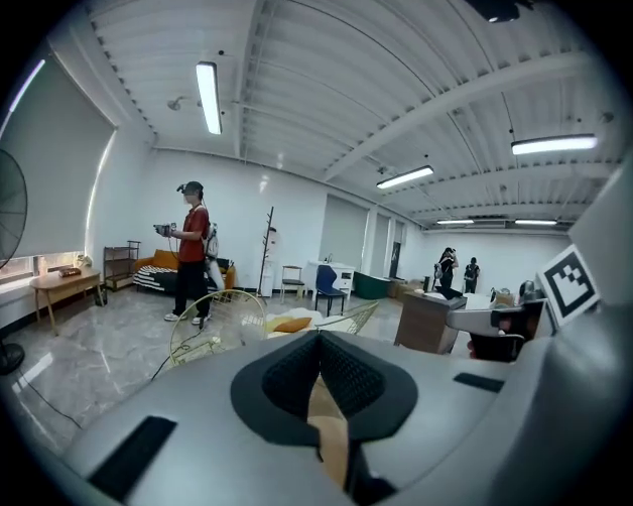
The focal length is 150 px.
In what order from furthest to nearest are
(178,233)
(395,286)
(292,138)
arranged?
(395,286), (292,138), (178,233)

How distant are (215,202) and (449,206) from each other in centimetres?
592.7

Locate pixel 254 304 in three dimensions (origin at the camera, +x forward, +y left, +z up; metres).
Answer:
(2.392, 1.041, -0.873)

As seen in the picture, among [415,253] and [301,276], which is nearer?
[301,276]

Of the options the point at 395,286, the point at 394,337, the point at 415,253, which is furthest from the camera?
the point at 415,253

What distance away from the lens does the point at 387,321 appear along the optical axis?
8.013 ft

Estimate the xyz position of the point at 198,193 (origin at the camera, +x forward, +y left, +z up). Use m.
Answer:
(1.373, 1.298, 0.662)

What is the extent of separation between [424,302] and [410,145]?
2.305m

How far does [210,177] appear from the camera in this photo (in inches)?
101.10

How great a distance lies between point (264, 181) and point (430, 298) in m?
3.472

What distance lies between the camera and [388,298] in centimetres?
393.8

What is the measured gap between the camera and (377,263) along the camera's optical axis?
15.228ft

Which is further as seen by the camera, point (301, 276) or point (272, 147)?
point (301, 276)

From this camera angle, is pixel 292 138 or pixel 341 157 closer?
pixel 292 138

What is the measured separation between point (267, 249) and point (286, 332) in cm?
199.2

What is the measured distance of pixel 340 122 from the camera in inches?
70.05

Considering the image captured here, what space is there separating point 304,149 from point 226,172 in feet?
5.498

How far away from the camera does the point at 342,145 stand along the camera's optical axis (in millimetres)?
2302

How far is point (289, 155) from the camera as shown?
9.239 feet

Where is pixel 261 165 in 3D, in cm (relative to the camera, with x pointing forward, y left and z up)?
(297.8, 119.7, 190.9)

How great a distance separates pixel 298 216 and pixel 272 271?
137.1cm

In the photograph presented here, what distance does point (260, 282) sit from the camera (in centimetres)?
261.3

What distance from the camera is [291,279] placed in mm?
3054
